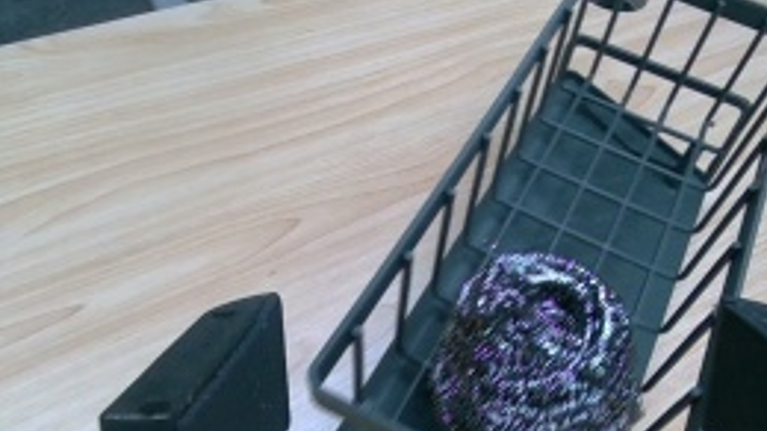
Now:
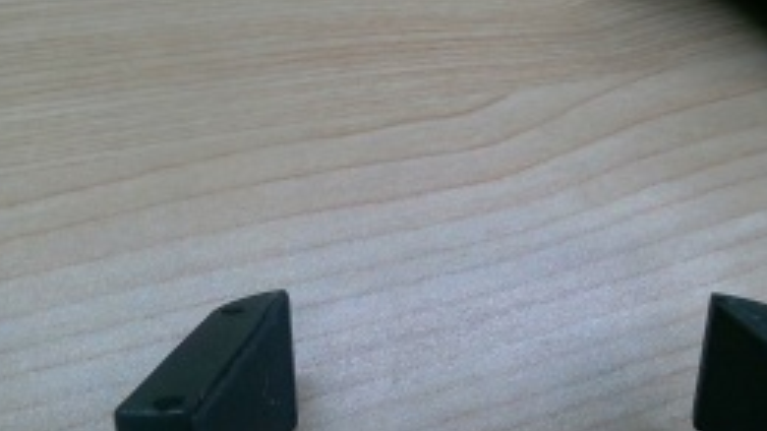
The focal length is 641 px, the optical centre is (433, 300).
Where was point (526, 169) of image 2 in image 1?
out of view
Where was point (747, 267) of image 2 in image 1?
out of view
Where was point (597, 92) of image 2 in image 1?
out of view
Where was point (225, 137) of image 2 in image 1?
out of view
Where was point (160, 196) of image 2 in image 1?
out of view
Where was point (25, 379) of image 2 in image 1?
out of view
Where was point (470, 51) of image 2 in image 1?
out of view
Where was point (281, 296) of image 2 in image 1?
on the gripper
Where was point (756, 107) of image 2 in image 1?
out of view
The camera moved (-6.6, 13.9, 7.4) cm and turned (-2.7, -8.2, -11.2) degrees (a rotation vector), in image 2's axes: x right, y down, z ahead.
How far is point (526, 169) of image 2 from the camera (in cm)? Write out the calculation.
In image 1: out of view, so can't triangulate
Depth ≈ 13.3 cm
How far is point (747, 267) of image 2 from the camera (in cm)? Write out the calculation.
In image 1: out of view, so can't triangulate
Depth ≈ 12.7 cm
